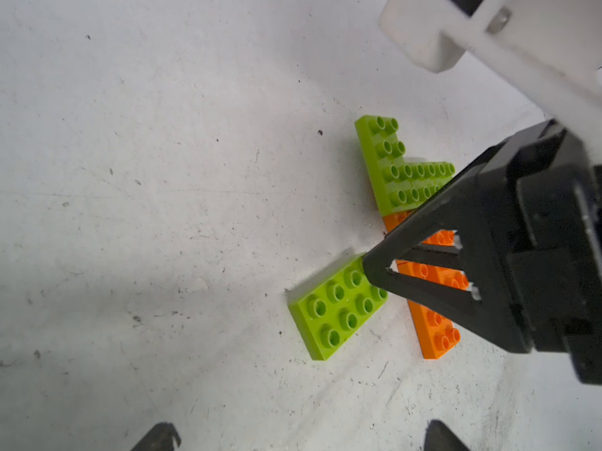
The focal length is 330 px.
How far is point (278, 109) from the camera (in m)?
0.197
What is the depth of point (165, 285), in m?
0.136
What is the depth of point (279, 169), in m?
0.188
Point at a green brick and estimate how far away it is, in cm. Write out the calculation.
Position in the image: (330, 313)
Edges: (320, 284), (355, 332)
Apparent span = √((355 - 320)² + (332 - 284)²) = 59 px
Actual span ≈ 3.0 cm
Distance from the camera = focal length × actual span / apparent span = 330 × 3.0 / 59 = 16.8 cm
